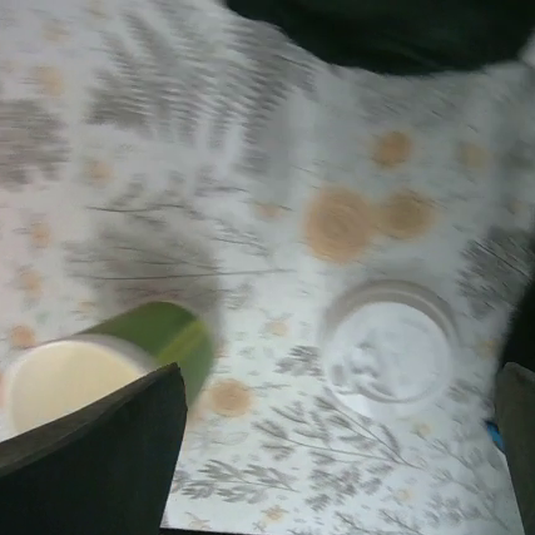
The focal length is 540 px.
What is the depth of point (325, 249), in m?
0.334
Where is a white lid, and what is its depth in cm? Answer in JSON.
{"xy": [386, 332], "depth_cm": 34.7}
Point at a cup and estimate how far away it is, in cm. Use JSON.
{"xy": [77, 368], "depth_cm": 25.3}
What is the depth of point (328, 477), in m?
0.386
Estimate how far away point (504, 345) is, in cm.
34.0
